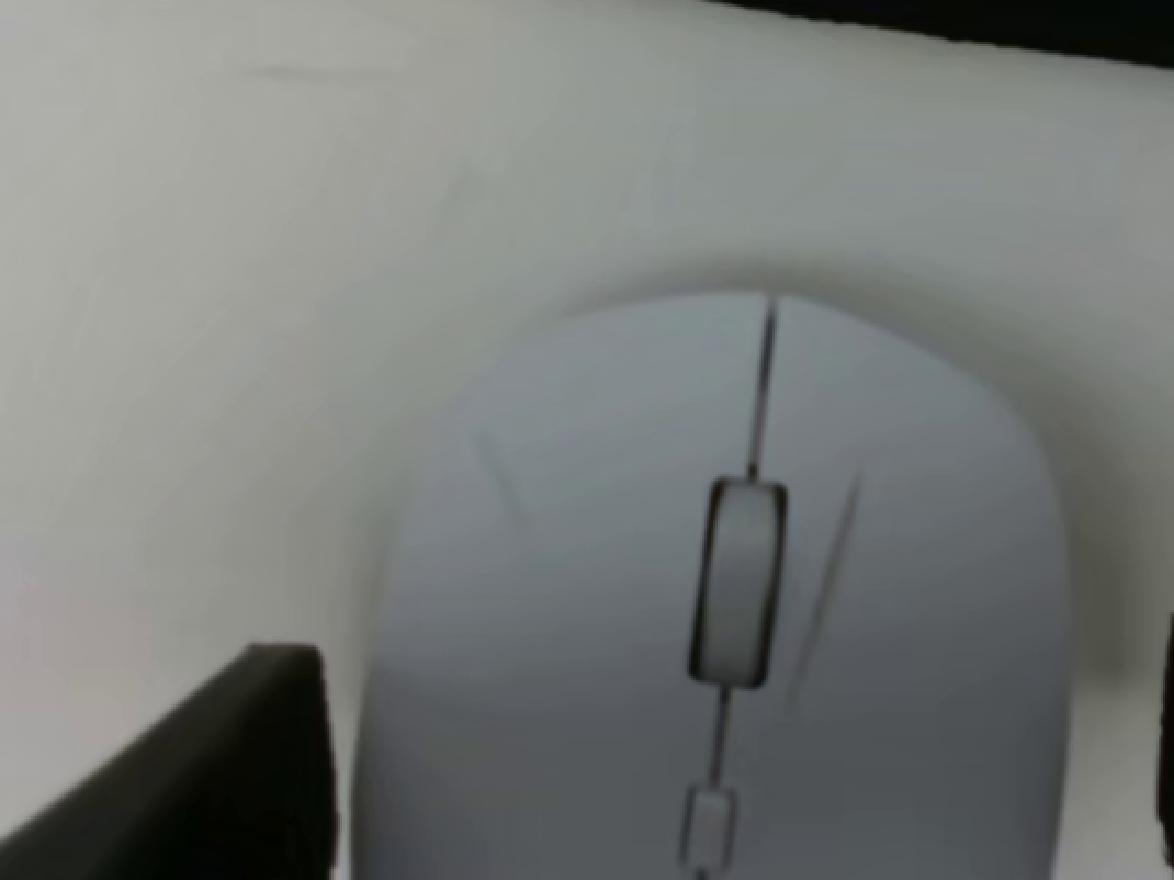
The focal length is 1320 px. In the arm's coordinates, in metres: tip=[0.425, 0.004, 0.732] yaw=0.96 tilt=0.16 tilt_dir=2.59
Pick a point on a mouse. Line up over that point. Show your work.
Mouse: pixel (734, 598)
Where the gripper would land: (749, 701)
Offset right in the picture ~ -0.001 m
Offset up in the picture ~ 0.012 m
Picture right, in the arm's axes = (cos(yaw), sin(yaw)) = (cos(0.96), sin(0.96)) = (0.574, 0.819)
Picture up, in the arm's axes = (-sin(yaw), cos(yaw)) = (-0.819, 0.574)
Move = offset right * picture right + offset up * picture up = -0.001 * (0.574, 0.819) + 0.012 * (-0.819, 0.574) = (-0.010, 0.006) m
Target = tip + move = (0.425, 0.004) + (-0.010, 0.006) = (0.415, 0.010) m
Length of the move = sqrt((-0.010)**2 + 0.006**2) = 0.012 m
Lined up already (within 0.02 m)? 0.012 < 0.02, so yes
